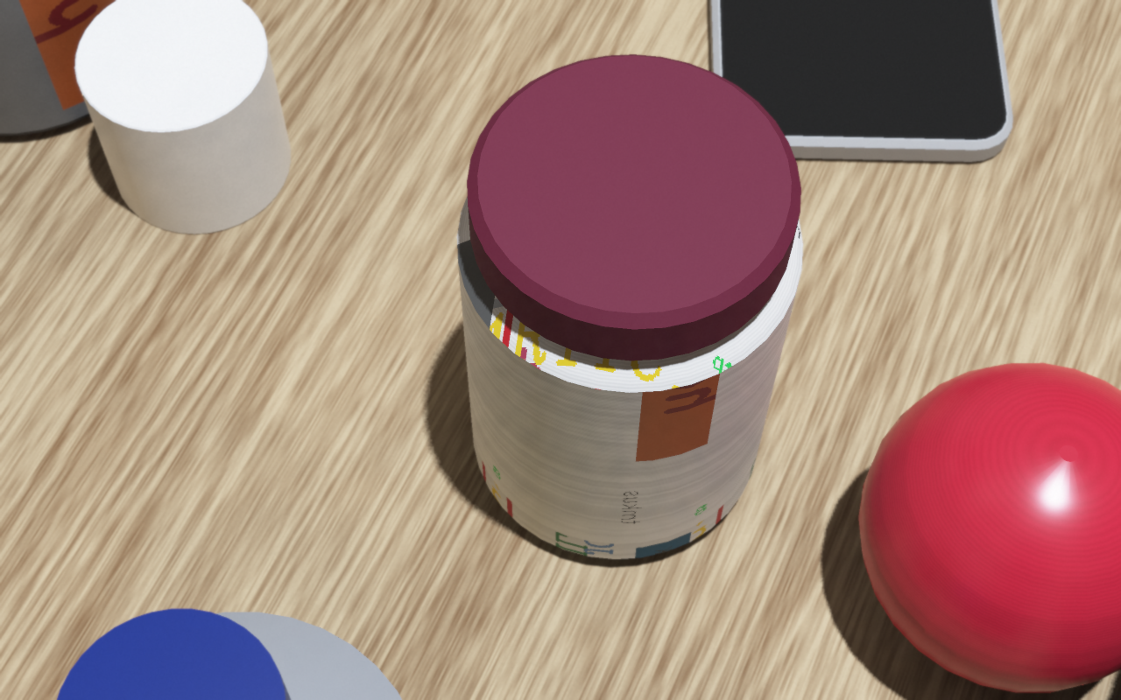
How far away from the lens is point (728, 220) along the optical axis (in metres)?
0.300

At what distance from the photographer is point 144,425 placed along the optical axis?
395 millimetres

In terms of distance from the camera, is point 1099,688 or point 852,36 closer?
point 1099,688

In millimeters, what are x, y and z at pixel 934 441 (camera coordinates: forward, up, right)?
(330, -18, 73)

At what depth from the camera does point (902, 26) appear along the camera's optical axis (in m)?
0.444

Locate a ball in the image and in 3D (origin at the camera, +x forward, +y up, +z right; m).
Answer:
(1003, 527), at (0.316, -0.033, 0.082)

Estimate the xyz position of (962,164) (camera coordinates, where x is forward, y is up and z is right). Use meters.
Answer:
(0.433, 0.047, 0.102)

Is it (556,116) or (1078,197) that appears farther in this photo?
(1078,197)

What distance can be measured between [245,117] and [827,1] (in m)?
0.158

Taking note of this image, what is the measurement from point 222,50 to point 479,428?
0.111m

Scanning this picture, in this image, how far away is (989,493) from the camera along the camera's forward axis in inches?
12.52

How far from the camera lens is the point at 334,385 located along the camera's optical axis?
1.313 ft

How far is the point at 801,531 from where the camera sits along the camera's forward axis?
38.2cm

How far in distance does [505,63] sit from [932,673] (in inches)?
7.54

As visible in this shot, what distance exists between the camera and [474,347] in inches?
13.00

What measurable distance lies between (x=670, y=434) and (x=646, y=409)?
0.042 feet

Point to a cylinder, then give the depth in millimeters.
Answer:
[186,110], 387 millimeters

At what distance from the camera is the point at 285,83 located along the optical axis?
17.49 inches

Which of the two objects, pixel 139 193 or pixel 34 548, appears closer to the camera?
pixel 34 548
